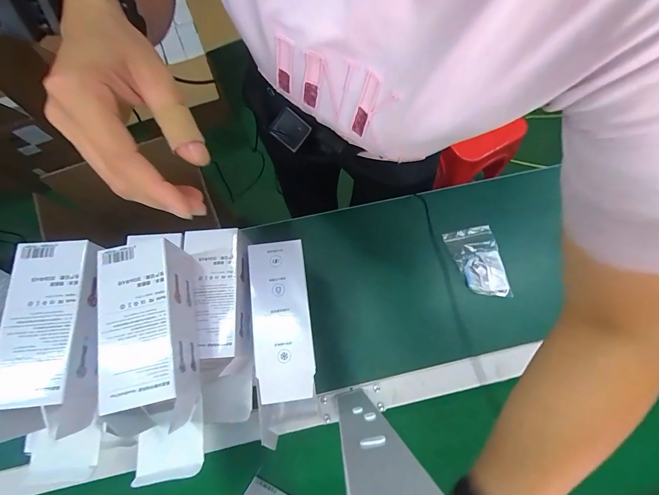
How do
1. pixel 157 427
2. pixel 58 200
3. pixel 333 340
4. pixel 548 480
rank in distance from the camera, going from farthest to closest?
pixel 58 200 → pixel 333 340 → pixel 157 427 → pixel 548 480

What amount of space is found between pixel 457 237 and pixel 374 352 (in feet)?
0.825

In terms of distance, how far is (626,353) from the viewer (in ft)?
0.780

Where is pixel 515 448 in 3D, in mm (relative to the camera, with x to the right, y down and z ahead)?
(159, 171, 266)

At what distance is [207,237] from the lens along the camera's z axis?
41.2 cm

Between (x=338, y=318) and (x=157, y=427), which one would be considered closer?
(x=157, y=427)

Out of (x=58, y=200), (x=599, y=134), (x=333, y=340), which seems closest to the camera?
(x=599, y=134)

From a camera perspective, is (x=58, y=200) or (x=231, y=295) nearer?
(x=231, y=295)

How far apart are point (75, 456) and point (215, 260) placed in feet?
0.813

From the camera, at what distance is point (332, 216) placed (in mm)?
584

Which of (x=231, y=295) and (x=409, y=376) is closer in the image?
(x=231, y=295)

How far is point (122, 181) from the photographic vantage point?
18.3 cm

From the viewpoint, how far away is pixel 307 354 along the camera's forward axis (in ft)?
1.198

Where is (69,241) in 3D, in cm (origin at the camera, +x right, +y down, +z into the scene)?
(-27.8, -0.6, 33.4)

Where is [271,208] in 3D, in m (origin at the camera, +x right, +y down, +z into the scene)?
(-0.179, -0.121, 0.974)

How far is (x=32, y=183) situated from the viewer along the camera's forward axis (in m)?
1.201

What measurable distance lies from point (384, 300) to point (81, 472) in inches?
17.83

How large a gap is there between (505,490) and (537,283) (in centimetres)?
35.1

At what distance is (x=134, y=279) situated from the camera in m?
0.322

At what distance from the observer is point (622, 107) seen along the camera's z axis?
0.532ft

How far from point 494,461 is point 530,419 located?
0.156ft

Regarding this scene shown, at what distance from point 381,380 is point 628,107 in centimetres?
44.3

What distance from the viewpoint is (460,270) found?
53.9 cm
